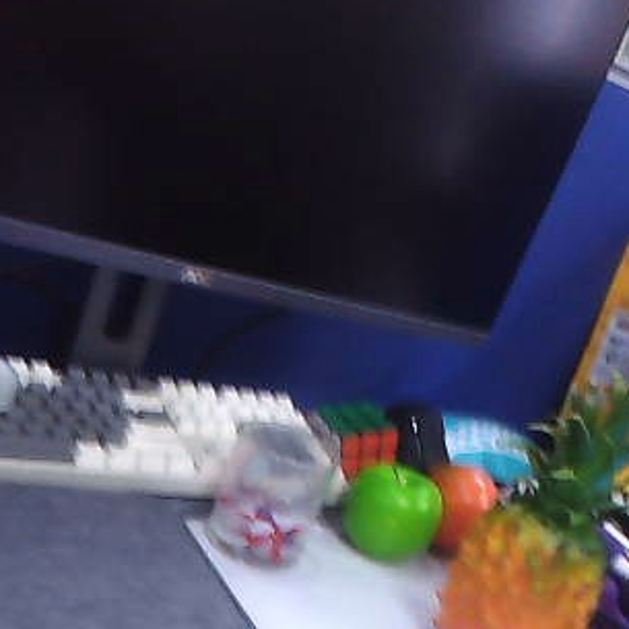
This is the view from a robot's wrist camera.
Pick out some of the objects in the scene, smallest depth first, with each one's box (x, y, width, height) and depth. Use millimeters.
clear glass cup: [206, 423, 128, 142]; 655 mm
green apple: [344, 464, 99, 97]; 737 mm
red apple: [431, 464, 68, 89]; 797 mm
rubik's cube: [318, 402, 80, 79]; 803 mm

